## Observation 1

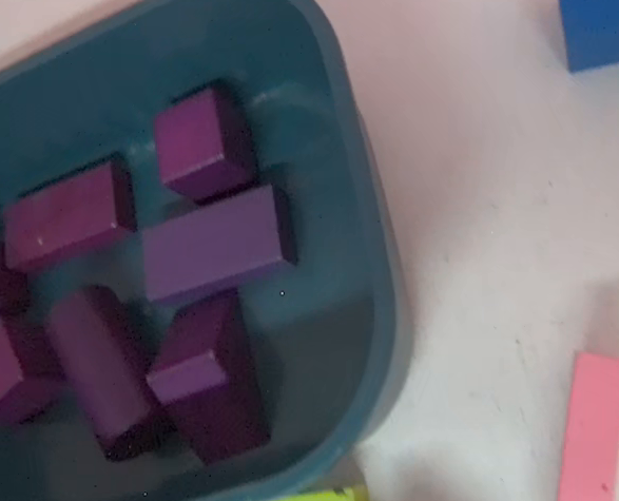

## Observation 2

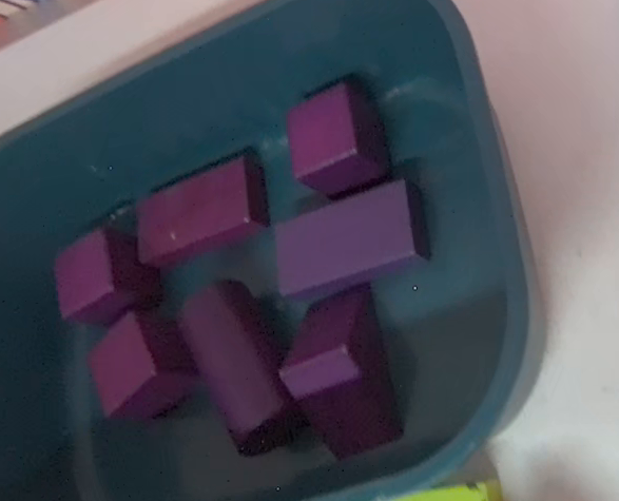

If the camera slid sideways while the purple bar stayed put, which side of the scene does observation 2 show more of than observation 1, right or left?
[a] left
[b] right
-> a
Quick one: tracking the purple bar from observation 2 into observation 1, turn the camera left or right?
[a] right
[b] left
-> b
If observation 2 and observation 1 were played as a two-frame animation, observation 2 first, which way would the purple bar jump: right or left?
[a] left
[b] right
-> a
